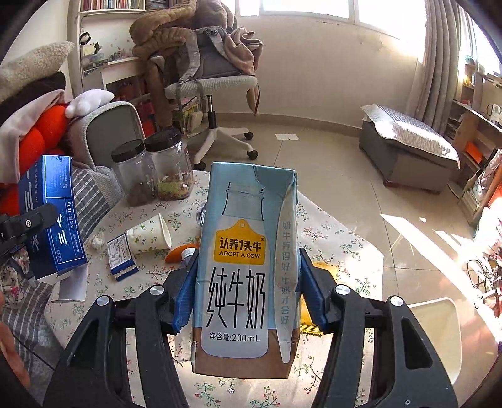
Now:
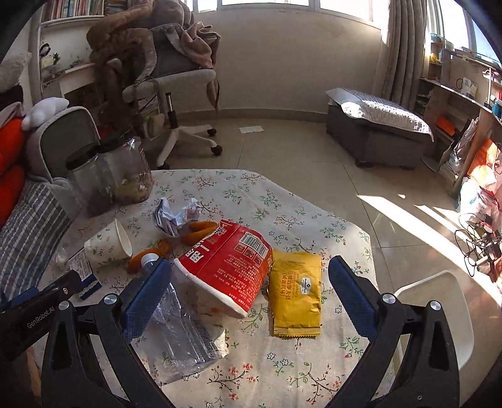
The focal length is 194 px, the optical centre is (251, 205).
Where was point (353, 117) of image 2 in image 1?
[385, 138]
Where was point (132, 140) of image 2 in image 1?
[179, 143]
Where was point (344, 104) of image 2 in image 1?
[377, 123]
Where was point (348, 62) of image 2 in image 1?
[385, 78]
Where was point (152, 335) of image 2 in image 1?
hidden
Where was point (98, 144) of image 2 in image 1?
[143, 141]
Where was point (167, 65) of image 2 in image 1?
[209, 67]
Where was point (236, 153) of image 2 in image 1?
[271, 159]
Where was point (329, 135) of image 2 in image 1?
[361, 151]
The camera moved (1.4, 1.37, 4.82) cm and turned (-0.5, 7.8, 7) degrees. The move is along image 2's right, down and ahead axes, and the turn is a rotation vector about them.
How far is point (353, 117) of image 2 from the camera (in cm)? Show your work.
Same point in image 1: (385, 138)
Lens distortion: too large to triangulate
Depth ≈ 80.3 cm
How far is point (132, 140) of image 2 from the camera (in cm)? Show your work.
Same point in image 1: (179, 143)
Lens distortion: too large to triangulate
Depth ≈ 34.1 cm
